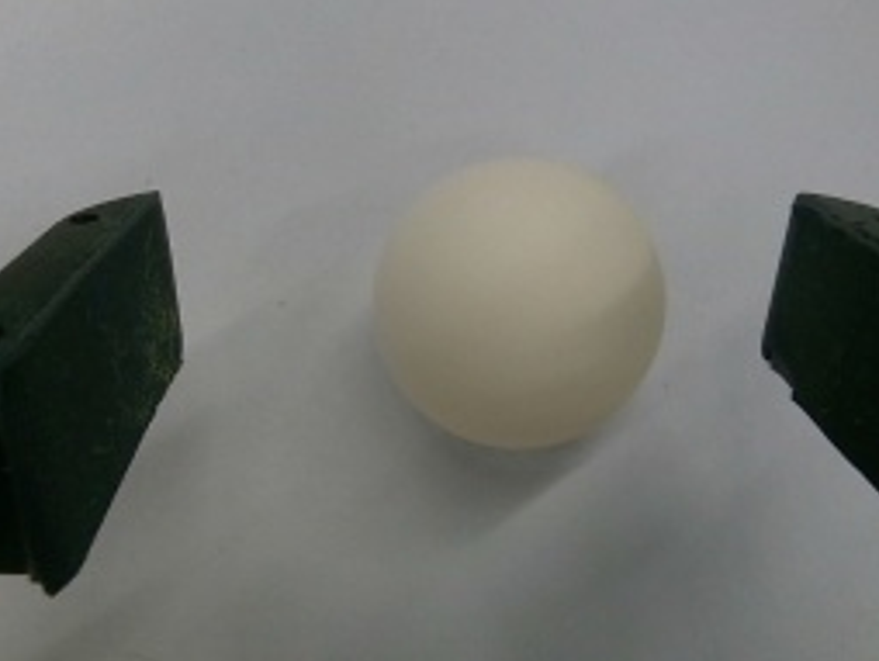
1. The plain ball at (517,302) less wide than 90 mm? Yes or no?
Yes.
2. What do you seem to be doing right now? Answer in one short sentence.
I seem to be lining up my gripper to grasp a ball.
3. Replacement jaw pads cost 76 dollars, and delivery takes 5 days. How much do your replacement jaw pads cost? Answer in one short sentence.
The replacement jaw pads cost 76 dollars.
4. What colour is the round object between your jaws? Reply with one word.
Cream
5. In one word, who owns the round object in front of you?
Unknown
